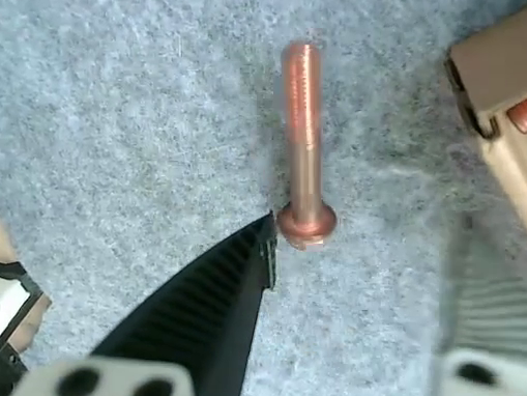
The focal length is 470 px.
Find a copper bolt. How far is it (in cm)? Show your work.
Position in the image: (302, 134)
Edge pixels: (306, 44), (306, 245)
Size in the image = 245 - 44 = 201 px
True size ≈ 6.5 cm
Depth = focal length · true size / size in the image = 470 · 6.5 / 201 = 15.2 cm
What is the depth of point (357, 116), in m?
0.149
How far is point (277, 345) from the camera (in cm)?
20.3
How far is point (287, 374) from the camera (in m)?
0.211
